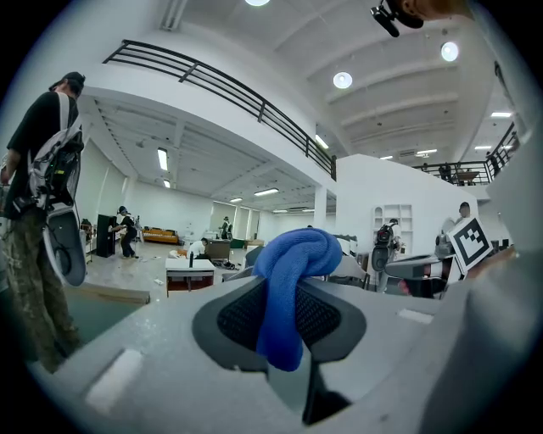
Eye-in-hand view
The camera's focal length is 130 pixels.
Prompt: I want to know how far the spot at 340,229 is from the camera.
Response: 3.56m

Prompt: Say the depth of the spot at 271,159.
Response: 2.31m

Prompt: In terms of depth, which comes first from the camera: the spot at 221,125 or the spot at 312,188?
Response: the spot at 221,125

Prompt: Find which of the spot at 315,219 and the spot at 190,273 lies farther from the camera.
Response: the spot at 315,219

Prompt: Estimate depth: the spot at 265,165.
Response: 2.89m

Prompt: If you stretched a string from the spot at 315,219 straight to the spot at 221,125, how long would it be?
Response: 2.91m

